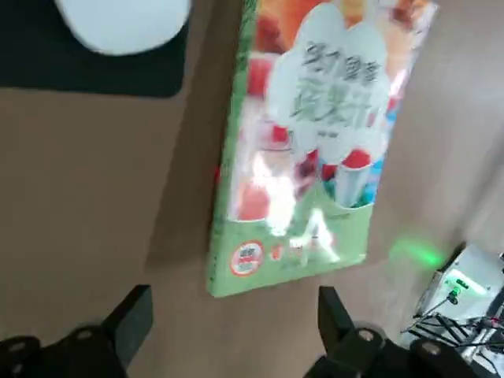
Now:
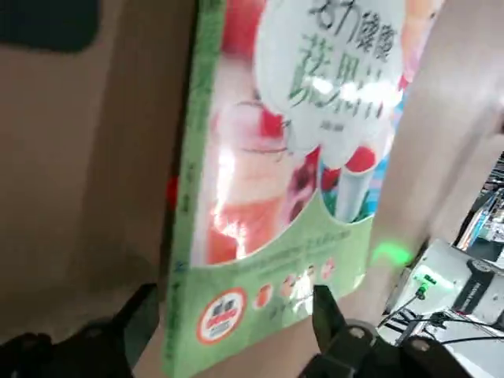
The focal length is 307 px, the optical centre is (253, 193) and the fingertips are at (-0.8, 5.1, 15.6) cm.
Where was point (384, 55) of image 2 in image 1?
[370, 82]
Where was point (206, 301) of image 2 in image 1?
[236, 244]
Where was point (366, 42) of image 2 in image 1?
[351, 76]
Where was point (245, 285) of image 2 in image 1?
[262, 240]
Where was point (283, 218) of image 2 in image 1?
[290, 196]
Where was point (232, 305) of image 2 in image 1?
[254, 253]
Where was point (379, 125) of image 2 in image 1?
[371, 133]
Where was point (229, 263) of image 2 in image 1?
[251, 221]
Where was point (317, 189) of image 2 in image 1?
[318, 178]
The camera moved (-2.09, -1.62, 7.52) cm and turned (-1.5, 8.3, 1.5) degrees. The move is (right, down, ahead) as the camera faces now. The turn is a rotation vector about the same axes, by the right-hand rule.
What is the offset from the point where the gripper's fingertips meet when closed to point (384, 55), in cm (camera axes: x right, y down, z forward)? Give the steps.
Same point in image 1: (370, 82)
Lens distortion: small
Without the rotation = (370, 82) rotated by (1.5, -8.3, -1.5) degrees = (319, 75)
Shift in x = 319 - 384 = -65 px
Pixels from centre = 319 - 253 = 66 px
Depth = (focal length · move right - pixels from centre · move ahead) / shift = (307 · (-2.09) - 66 · 7.52) / (-65) = (-641.63 - 496.32) / (-65) = -1137.95 / (-65) = 17.5 cm
Right of the camera ≈ 7.6 cm
Down from the camera ≈ -8.0 cm
From the fingertips = (right, down, depth) - fingertips = (7.6, -8.0, 17.5) - (-0.8, 5.1, 15.6) = (8.4, -13.1, 1.9) cm
Would the fingertips close on that exact spot? no
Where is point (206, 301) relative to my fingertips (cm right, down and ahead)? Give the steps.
Same point in image 1: (236, 244)
Lens distortion: small
Without the rotation = (236, 244) rotated by (1.5, -8.3, -1.5) degrees = (192, 238)
Shift in y = 238 - 301 = -63 px
Pixels from centre = 238 - 193 = 45 px
Depth = (focal length · move down - pixels from centre · move ahead) / shift = (307 · (-1.62) - 45 · 7.52) / (-63) = (-497.34 - 338.4) / (-63) = -835.74 / (-63) = 13.3 cm
Right of the camera = (x - centre x) · depth / focal length = (206 - 253) · 13.3 / 307 = -2.0 cm
Down from the camera = (y - centre y) · depth / focal length = (301 - 193) · 13.3 / 307 = 4.7 cm
From the fingertips = (right, down, depth) - fingertips = (-2.0, 4.7, 13.3) - (-0.8, 5.1, 15.6) = (-1.2, -0.4, -2.3) cm
Would the fingertips close on that exact spot? yes
